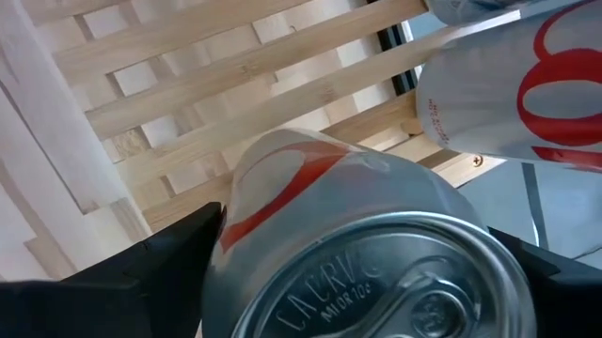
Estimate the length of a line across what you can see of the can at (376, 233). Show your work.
Real span: about 6.3 cm
Endpoints: (219, 233), (489, 233)
Span in pixels = 489 - 219 = 270 px
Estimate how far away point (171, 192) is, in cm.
15.7
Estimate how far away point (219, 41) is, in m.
0.303
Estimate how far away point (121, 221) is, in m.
0.309
